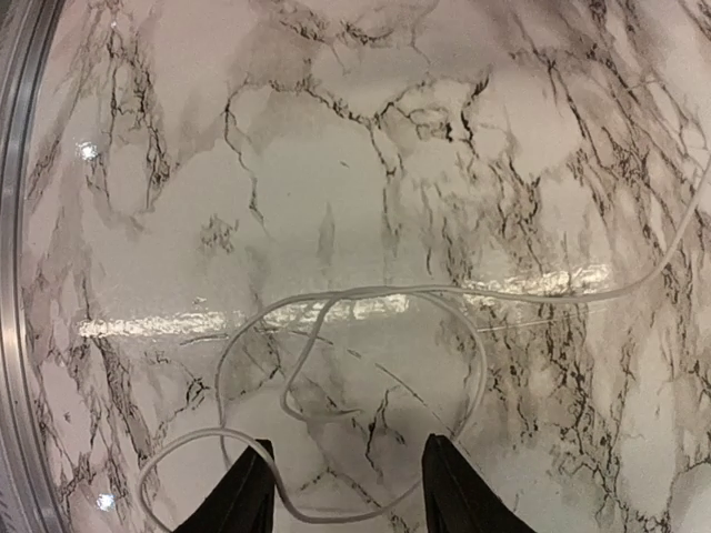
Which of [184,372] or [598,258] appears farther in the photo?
[184,372]

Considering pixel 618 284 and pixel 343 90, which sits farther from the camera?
pixel 343 90

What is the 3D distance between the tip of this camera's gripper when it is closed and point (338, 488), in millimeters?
38

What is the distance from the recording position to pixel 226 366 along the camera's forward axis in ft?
0.432

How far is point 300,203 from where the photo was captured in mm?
129

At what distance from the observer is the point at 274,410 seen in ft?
0.415

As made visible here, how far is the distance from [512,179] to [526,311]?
0.042m

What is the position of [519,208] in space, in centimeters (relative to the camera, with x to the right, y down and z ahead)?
(5.5, -1.8, 11.3)

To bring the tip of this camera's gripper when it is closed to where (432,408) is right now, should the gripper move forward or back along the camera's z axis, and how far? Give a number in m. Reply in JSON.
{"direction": "forward", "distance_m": 0.021}

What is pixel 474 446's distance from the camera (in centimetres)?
11.1

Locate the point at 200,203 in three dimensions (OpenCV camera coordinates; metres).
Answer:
(-0.056, -0.023, 0.139)

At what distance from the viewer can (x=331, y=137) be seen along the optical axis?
5.06 inches

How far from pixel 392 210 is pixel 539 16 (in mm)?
99

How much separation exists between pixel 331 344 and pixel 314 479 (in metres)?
0.051

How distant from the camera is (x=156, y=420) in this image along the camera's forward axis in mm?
138

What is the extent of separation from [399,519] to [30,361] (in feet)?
0.678

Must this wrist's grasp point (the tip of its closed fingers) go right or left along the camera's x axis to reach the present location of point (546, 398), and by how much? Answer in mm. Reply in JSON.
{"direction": "right", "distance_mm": 63}

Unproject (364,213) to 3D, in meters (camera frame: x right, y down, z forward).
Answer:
(0.006, -0.016, 0.124)

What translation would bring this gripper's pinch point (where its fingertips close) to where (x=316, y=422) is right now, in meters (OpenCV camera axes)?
(-0.011, 0.002, 0.029)

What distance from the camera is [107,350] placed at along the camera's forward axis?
0.480 feet

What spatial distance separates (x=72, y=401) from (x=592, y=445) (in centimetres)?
22.7

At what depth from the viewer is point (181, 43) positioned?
0.491ft

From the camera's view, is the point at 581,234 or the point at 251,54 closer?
the point at 581,234

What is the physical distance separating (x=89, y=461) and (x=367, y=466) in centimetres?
14.5

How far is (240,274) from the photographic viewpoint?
5.22 inches
